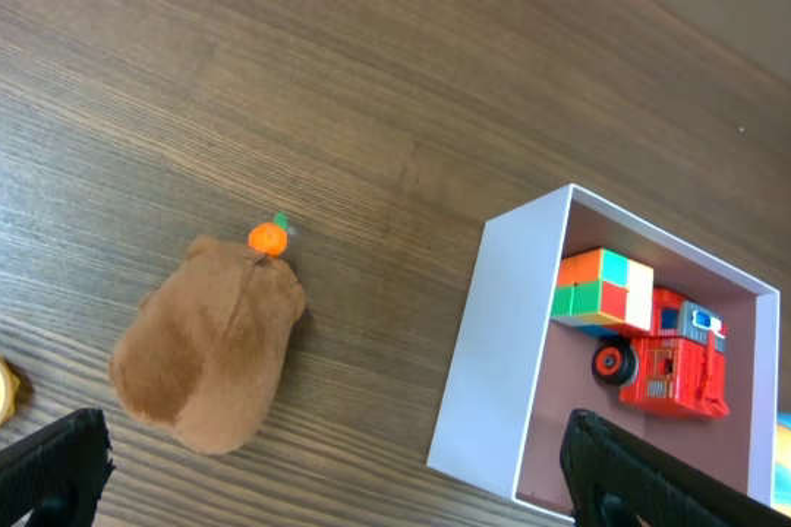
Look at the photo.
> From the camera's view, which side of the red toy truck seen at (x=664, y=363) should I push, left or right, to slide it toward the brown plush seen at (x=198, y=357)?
right
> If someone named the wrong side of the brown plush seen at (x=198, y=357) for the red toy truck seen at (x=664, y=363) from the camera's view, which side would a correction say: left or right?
right
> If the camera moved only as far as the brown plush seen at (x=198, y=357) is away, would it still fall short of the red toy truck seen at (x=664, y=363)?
yes
